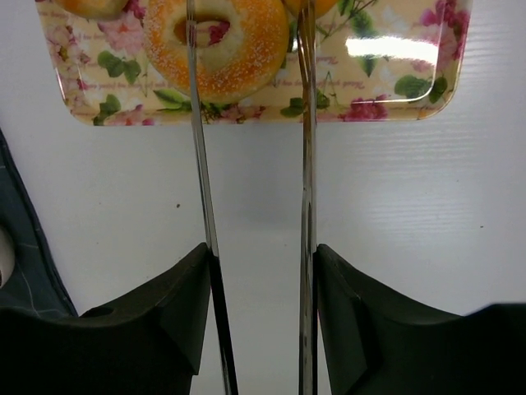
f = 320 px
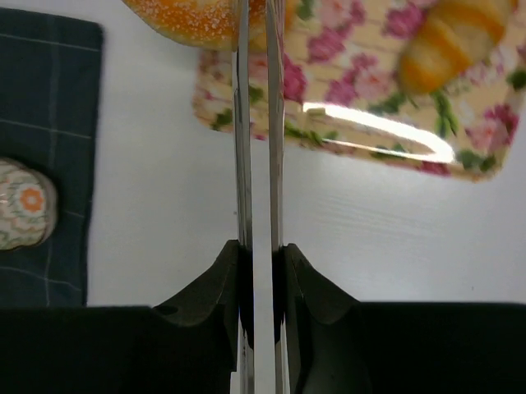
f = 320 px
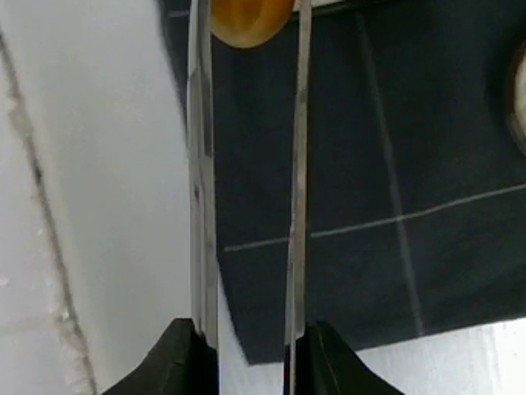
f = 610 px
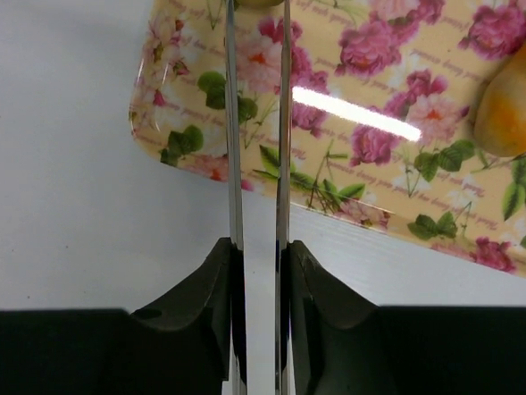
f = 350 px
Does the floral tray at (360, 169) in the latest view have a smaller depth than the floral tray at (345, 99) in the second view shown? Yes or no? yes
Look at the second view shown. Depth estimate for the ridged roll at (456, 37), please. approx. 259 mm
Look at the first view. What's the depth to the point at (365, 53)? approx. 219 mm
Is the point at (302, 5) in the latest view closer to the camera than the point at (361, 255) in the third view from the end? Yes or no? yes
